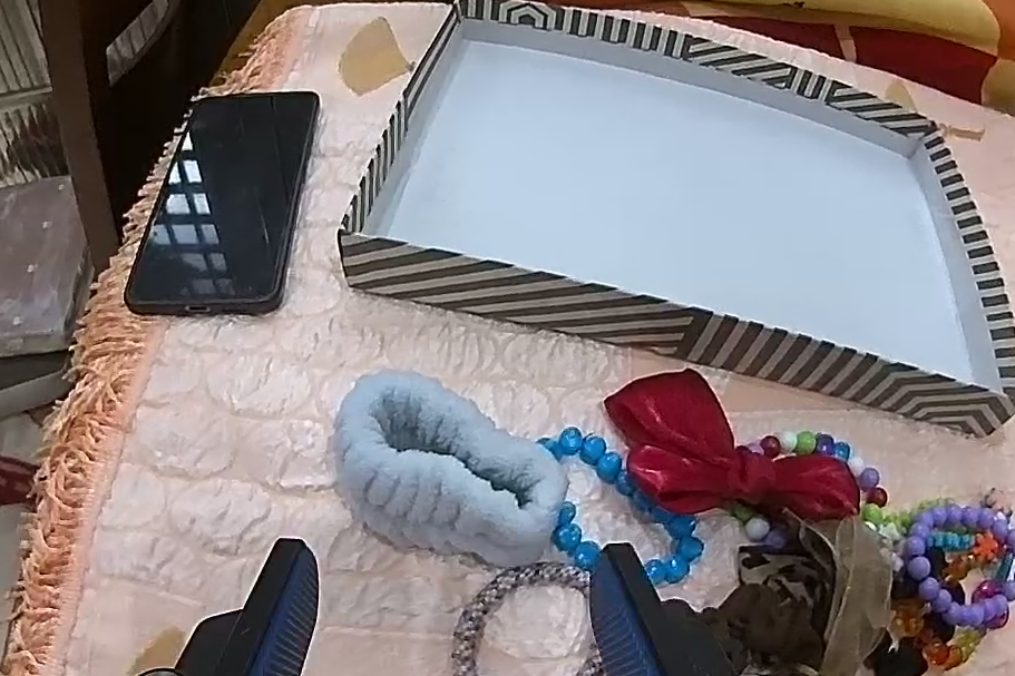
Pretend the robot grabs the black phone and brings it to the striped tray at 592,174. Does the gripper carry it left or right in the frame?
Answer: right
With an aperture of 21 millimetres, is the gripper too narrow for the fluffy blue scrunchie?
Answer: yep
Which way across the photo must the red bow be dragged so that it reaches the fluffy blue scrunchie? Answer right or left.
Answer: left
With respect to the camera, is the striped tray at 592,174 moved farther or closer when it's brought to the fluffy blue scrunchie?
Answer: closer
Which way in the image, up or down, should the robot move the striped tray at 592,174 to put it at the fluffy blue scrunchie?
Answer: down
